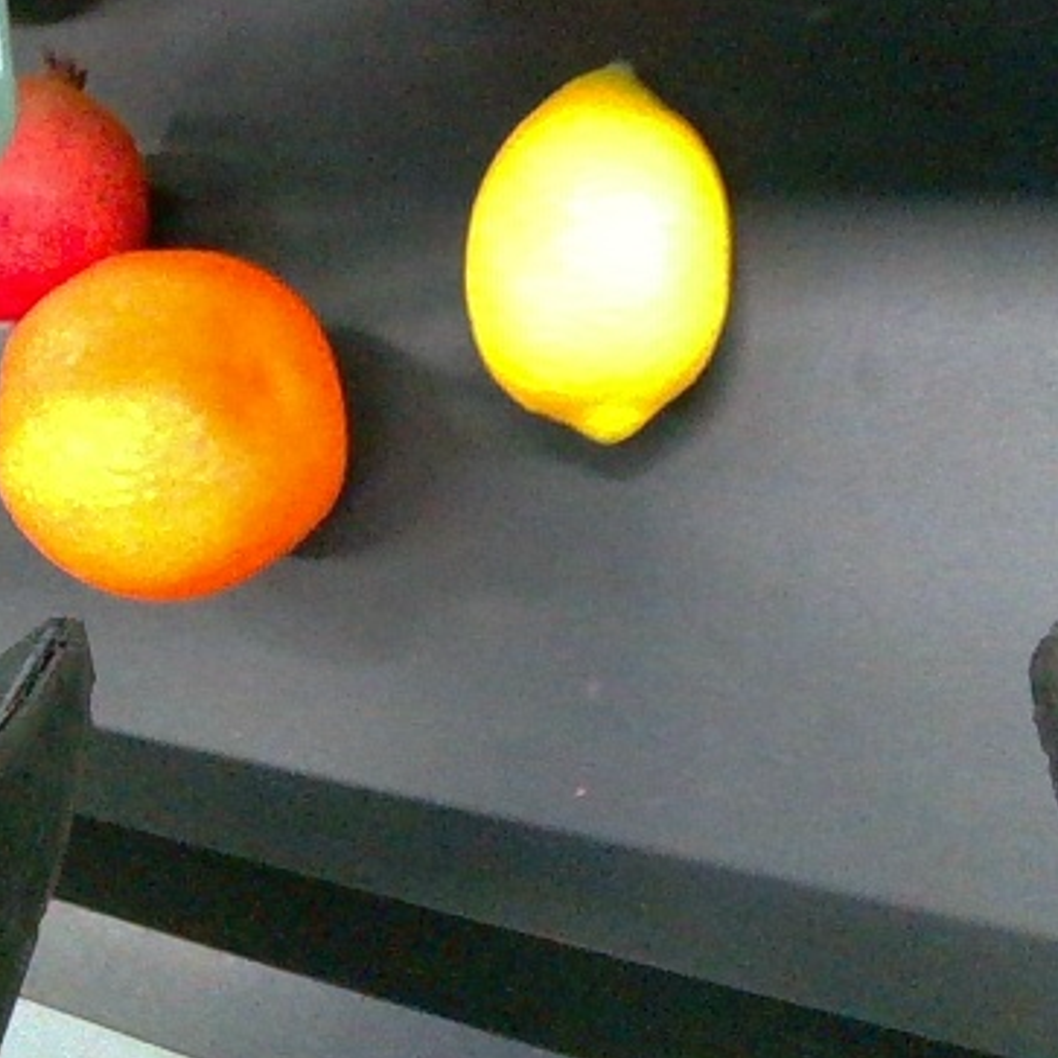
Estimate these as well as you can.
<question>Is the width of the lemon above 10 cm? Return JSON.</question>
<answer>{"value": false}</answer>
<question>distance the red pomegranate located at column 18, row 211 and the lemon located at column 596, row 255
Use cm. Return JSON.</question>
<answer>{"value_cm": 17.0}</answer>
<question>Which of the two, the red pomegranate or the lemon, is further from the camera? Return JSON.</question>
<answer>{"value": "red pomegranate"}</answer>
